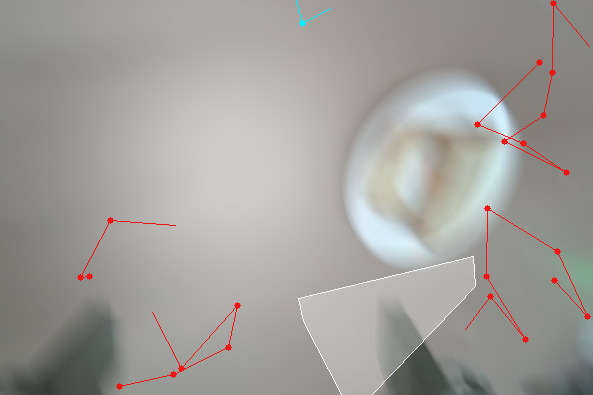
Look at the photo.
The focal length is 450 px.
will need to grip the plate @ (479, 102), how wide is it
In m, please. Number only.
0.227
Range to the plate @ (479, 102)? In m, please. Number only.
0.508
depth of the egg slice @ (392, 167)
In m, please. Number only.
0.482
